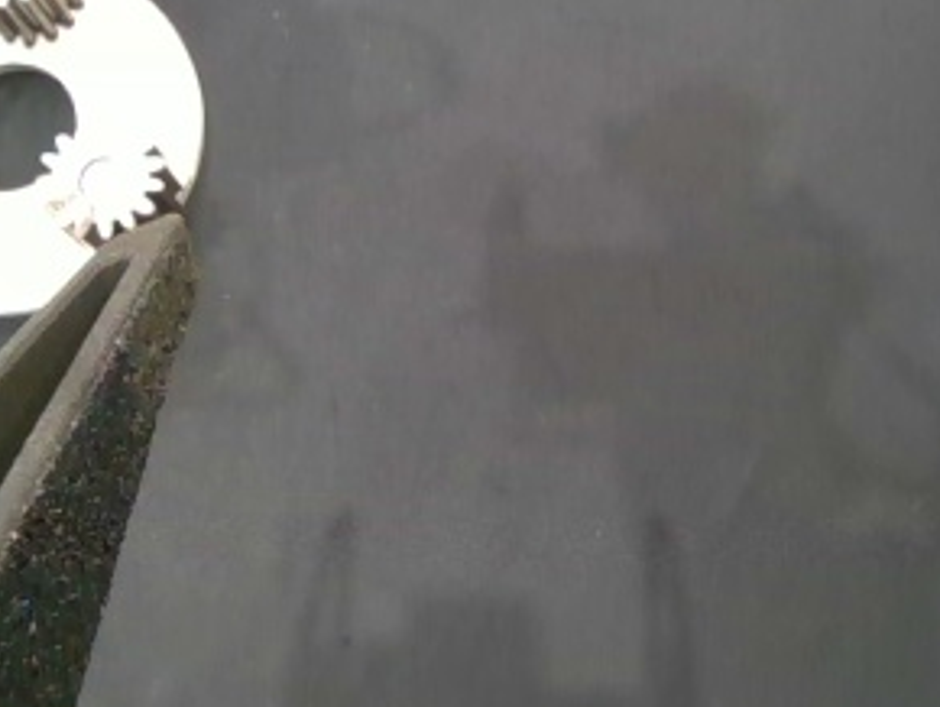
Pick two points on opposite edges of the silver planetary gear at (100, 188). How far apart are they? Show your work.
True size ≈ 2.8 cm
Opposite edges: (93, 231), (107, 154)
Apparent size = √((107 - 93)² + (231 - 154)²) = 78 px
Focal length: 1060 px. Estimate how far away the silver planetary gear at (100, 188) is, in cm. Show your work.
Distance = focal length · true size / apparent size = 1060 · 2.8 / 78 = 38.1 cm
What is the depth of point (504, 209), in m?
0.38
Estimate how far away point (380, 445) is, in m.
0.36
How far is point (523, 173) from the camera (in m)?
0.39
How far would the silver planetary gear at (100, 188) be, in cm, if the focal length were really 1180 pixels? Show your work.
Distance = focal length · true size / apparent size = 1180 · 2.8 / 78 = 42.4 cm
